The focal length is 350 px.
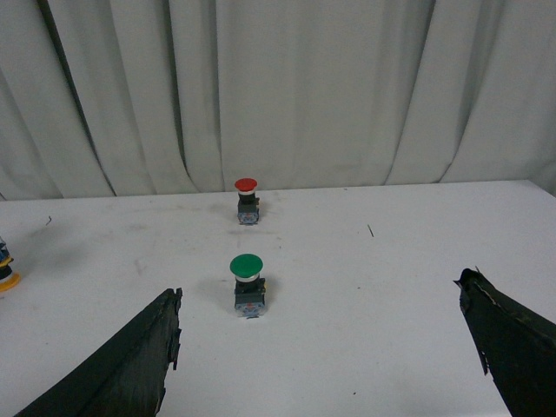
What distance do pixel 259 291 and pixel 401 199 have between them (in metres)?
0.390

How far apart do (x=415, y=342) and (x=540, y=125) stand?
20.62 inches

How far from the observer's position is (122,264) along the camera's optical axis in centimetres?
52.6

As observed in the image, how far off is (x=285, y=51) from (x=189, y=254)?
0.353m

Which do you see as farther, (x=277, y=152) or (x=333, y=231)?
(x=277, y=152)

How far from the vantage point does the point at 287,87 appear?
57.9 centimetres

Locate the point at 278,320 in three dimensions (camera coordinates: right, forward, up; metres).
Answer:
(0.000, 0.424, -0.132)

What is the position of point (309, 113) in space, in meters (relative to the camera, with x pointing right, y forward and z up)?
(0.055, 0.609, 0.175)

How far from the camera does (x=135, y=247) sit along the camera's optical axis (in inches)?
22.10

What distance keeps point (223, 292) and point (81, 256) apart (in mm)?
253

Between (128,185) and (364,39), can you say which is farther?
(128,185)

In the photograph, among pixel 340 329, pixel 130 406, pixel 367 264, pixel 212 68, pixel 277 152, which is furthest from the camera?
pixel 277 152

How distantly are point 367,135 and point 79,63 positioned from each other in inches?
19.66

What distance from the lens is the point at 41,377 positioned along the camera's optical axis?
366 mm

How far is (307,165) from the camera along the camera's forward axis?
677 millimetres

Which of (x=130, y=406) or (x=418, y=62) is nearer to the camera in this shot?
(x=130, y=406)

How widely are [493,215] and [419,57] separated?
0.305m

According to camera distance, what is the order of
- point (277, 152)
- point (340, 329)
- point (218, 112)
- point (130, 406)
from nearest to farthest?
1. point (130, 406)
2. point (340, 329)
3. point (218, 112)
4. point (277, 152)

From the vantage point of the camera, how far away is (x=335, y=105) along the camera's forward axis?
1.978ft

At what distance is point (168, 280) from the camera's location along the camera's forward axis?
1.613 feet

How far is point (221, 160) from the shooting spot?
26.03 inches

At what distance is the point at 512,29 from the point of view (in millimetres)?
537

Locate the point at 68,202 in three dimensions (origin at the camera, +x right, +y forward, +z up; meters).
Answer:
(-0.424, 0.691, 0.020)
